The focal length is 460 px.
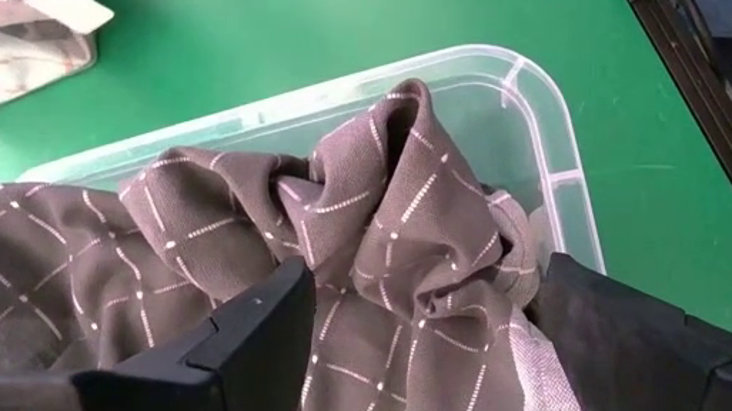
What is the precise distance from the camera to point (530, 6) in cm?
29.6

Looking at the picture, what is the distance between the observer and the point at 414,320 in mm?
193

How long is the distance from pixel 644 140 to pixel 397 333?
188 millimetres

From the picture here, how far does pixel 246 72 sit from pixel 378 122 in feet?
0.778

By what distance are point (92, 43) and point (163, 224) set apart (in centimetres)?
31.2

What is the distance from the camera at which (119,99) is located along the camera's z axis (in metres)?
0.396

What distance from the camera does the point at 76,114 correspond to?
410mm

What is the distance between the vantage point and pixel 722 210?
0.248m

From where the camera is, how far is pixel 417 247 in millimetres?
167

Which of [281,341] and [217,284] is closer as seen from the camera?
[281,341]

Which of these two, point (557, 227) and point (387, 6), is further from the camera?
point (387, 6)

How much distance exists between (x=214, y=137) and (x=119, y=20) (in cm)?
29.6

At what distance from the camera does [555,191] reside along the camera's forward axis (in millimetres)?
142

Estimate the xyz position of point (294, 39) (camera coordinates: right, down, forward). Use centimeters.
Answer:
(-5.4, -12.5, 34.9)

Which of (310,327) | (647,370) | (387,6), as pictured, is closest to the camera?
(647,370)

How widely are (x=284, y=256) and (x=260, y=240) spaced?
0.012 metres

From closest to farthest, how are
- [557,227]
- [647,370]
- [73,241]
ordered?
[647,370], [557,227], [73,241]

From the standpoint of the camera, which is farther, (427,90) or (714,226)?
(714,226)

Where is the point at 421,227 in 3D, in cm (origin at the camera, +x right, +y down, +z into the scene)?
(1.9, 0.8, 15.7)

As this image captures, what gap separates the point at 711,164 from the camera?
252mm

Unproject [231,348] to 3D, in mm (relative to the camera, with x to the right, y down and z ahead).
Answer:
(-18, 20, 64)

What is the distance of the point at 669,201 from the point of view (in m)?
0.256
